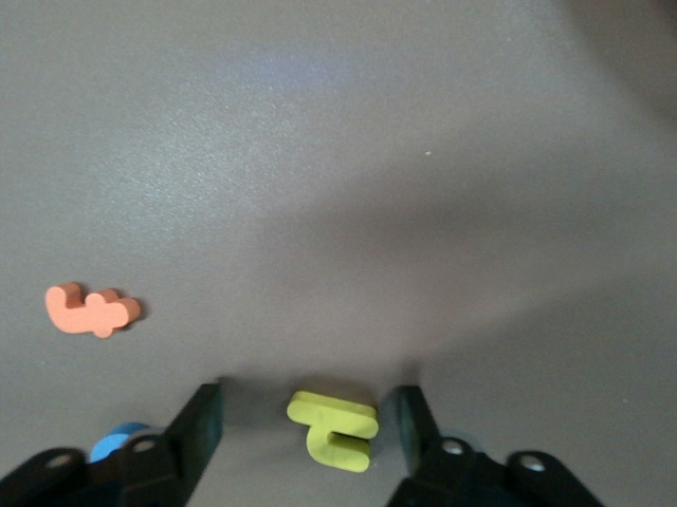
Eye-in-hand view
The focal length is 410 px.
### Quick one: depth of the surface at x=269, y=311? (Unit: centimeters) Just the number.
14.9

### With the surface at x=52, y=453 as zero, what's the depth of the surface at x=129, y=99? (Unit: centimeters) Just the number.
4.0

### the surface at x=408, y=459 or the surface at x=543, y=458 nearer to camera
surface at x=543, y=458

### Distance of the surface at x=603, y=107 from the lens? (Unit: centimeters) Just the number.
12.9

### Please report the distance between the lens and the surface at x=651, y=476. (Unit: centimeters) Just the number.
14.6

